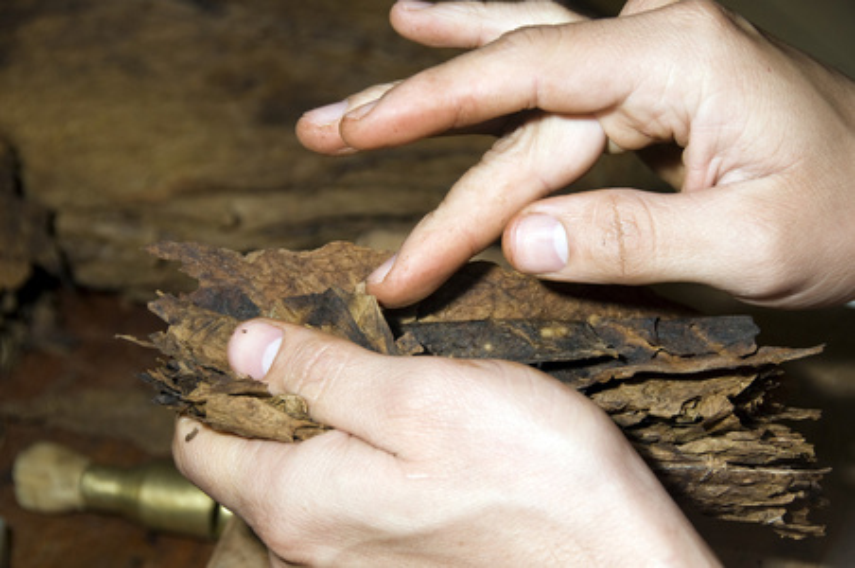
Of pixel column 602, row 330 and pixel column 558, row 443, the lower depth value goes to pixel column 558, row 443.
For the bundle of tobacco leaves @ column 515, row 322 versus pixel column 462, row 445, closer to the camera is pixel column 462, row 445.
A string stretched from pixel column 602, row 330 to the bundle of tobacco leaves @ column 515, row 322 would measure 2 cm.
The segment joining pixel column 513, row 152 and pixel column 462, row 445 has a length of 10 cm.
Along the camera's viewing axis, pixel column 513, row 152 is 33 cm out.
